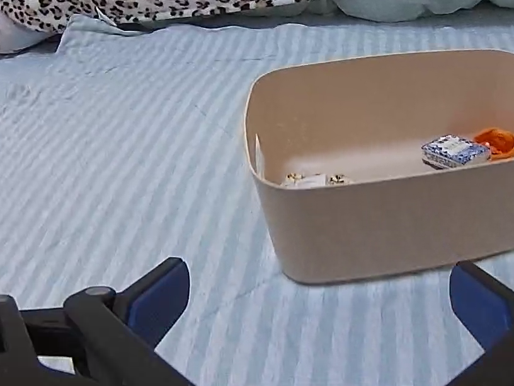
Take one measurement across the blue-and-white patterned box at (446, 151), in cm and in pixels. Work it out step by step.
Actual span: about 7.2 cm
Opposite edges: (422, 156), (485, 145)
Span in the image = sqrt((485 - 422)^2 + (156 - 145)^2) = 64 px
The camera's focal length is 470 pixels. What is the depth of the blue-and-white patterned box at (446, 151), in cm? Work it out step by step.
Distance = focal length * actual span / span in the image = 470 * 7.2 / 64 = 52.9 cm
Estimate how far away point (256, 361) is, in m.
0.330
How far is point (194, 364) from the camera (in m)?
0.327
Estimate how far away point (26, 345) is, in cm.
6.9
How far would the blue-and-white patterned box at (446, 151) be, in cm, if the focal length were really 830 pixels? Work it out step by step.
Distance = focal length * actual span / span in the image = 830 * 7.2 / 64 = 93.4 cm
